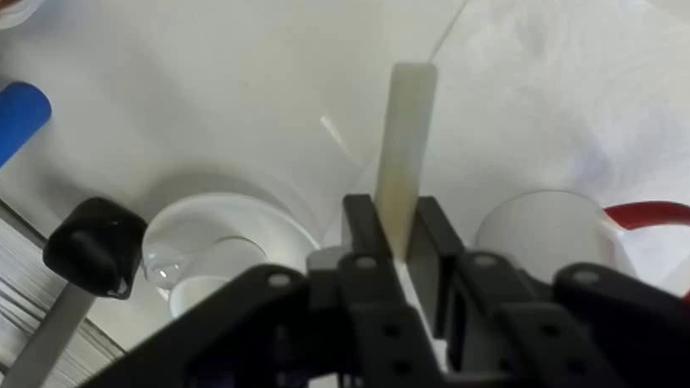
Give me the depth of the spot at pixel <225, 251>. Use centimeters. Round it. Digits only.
36

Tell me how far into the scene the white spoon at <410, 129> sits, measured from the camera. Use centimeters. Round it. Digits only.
15

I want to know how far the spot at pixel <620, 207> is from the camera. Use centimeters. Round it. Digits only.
33

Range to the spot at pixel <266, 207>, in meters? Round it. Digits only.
0.36

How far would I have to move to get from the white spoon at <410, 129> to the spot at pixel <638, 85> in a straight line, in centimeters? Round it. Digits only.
20

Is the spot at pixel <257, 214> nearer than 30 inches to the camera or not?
yes

